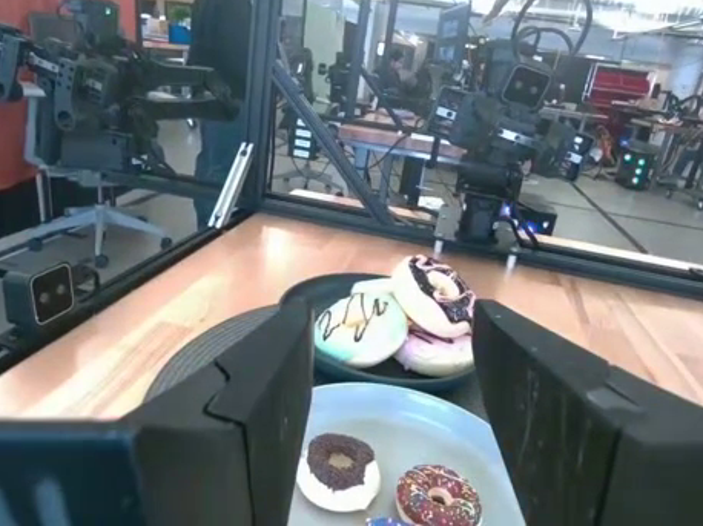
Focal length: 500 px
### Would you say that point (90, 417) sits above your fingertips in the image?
No

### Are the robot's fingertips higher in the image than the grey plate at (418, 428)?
Yes

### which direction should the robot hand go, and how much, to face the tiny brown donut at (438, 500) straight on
Right: 1.7 inches, down: 6.6 inches

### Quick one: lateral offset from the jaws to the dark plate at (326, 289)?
Left: 1.0 inches

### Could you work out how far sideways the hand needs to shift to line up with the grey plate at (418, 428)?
Right: 1.7 inches

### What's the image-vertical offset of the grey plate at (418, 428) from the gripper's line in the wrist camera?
Down: 7.2 inches

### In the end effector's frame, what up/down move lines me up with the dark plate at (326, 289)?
Down: 6.3 inches

